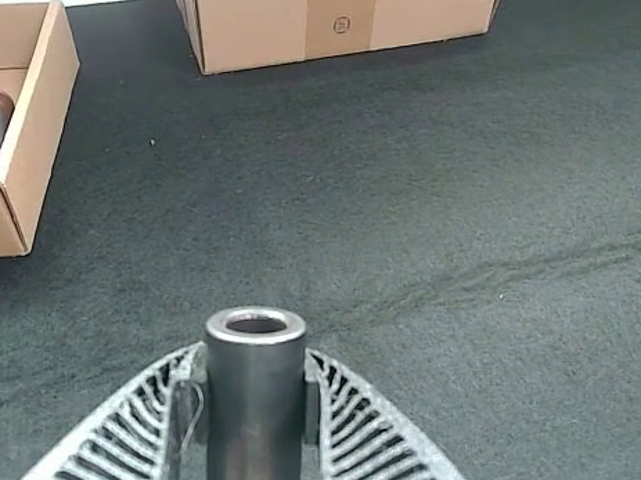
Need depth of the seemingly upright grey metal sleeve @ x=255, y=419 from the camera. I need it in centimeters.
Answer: ~12 centimeters.
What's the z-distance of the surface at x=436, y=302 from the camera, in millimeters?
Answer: ~254 millimeters.
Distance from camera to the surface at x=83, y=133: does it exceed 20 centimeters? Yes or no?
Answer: Yes.
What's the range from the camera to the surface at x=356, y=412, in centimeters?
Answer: ~11 centimeters.
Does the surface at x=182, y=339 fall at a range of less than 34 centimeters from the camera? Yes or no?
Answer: Yes.
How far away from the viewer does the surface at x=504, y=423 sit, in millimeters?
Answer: ~219 millimeters.
